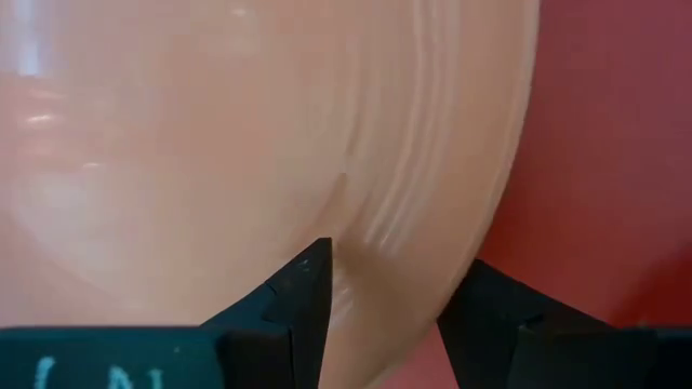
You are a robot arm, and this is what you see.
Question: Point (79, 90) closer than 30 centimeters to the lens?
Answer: Yes.

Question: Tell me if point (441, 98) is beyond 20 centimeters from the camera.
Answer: No.

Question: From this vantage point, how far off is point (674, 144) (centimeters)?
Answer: Point (674, 144) appears at a camera distance of 8.8 centimeters.

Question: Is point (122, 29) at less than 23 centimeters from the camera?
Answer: Yes.

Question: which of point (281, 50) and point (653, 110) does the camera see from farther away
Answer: Of point (281, 50) and point (653, 110), the one farther from the camera is point (281, 50).

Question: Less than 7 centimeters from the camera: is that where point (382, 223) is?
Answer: No.

